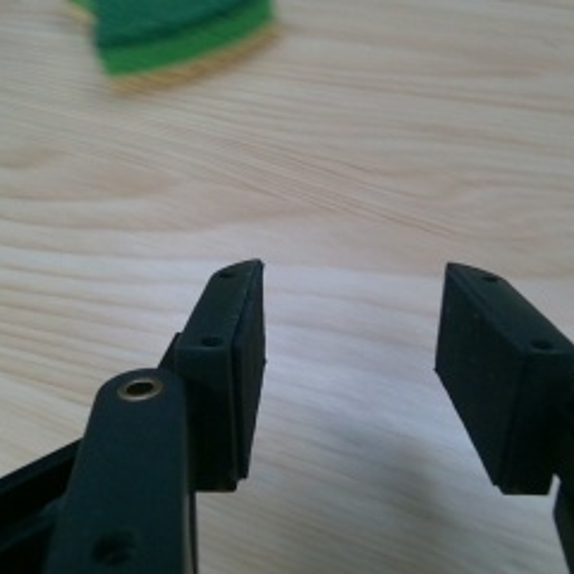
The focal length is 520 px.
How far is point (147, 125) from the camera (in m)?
0.203
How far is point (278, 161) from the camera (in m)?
0.188
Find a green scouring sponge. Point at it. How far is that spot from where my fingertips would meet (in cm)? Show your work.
Where the fingertips would meet: pixel (351, 317), depth ~ 11.2 cm
Green scouring sponge: pixel (163, 41), depth ~ 20.1 cm
Ahead = object depth - fingertip depth = 20.1 - 11.2 = 8.9 cm
Right of the fingertips ~ -6.5 cm
Down from the fingertips ~ -10.1 cm
Total distance = sqrt(ahead**2 + right**2 + down**2) = sqrt(8.9**2 + (-6.5)**2 + (-10.1)**2) = 14.9 cm
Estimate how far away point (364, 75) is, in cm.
21.5
